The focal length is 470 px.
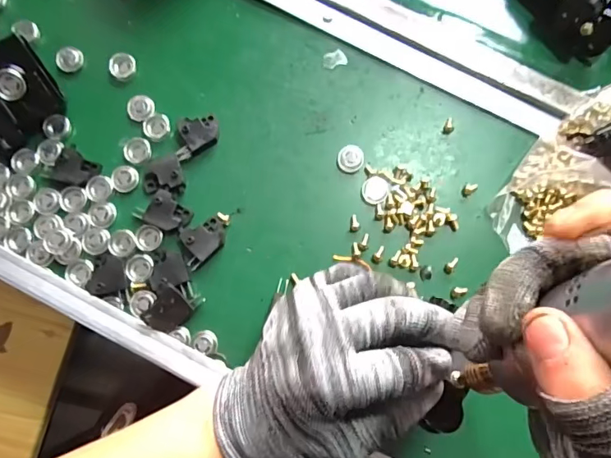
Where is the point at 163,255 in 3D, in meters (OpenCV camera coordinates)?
(-0.095, 0.018, 0.315)

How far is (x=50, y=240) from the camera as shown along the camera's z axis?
31.2 cm

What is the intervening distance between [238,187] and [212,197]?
2.0cm

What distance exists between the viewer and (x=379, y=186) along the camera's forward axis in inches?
13.10

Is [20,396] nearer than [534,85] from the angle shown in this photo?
No

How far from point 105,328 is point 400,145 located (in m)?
0.237

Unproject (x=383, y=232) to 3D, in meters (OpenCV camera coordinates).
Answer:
(0.054, 0.003, 0.327)

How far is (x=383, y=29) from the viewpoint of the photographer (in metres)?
0.355

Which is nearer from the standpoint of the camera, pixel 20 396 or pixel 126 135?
pixel 126 135

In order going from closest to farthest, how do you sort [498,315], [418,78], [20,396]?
1. [498,315]
2. [418,78]
3. [20,396]

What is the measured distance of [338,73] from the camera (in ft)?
1.157

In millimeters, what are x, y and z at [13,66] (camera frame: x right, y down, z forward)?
(-189, -106, 305)

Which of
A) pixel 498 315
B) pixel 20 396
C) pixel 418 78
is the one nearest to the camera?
pixel 498 315

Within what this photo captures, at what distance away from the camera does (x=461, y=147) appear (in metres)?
0.343

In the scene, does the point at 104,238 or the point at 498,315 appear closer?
the point at 498,315

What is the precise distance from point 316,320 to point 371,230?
0.114 m

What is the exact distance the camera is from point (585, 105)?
0.336 metres

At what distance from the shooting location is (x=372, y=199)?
0.331 meters

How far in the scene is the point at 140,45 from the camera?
35.2 centimetres

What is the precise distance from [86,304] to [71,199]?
0.073m

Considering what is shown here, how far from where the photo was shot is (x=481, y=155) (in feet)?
1.117

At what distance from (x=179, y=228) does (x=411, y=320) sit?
0.170 metres

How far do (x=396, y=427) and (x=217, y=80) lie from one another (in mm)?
261
